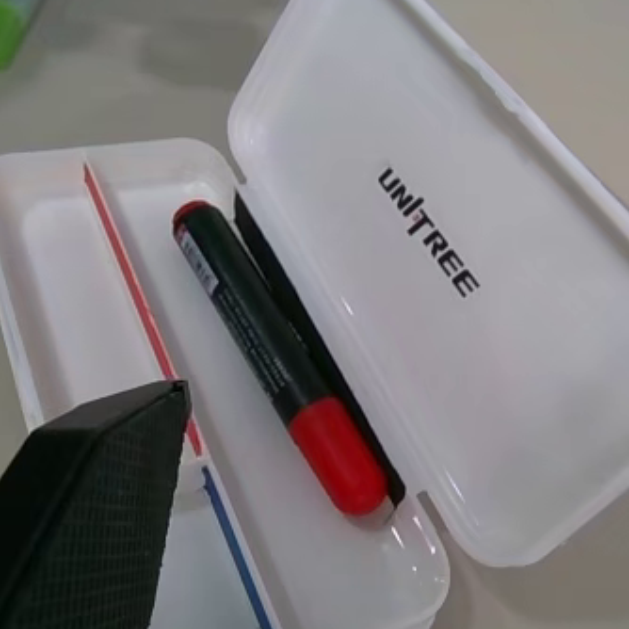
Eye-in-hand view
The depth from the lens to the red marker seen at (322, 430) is 20.4 cm.
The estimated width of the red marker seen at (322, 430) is 1.5 cm.
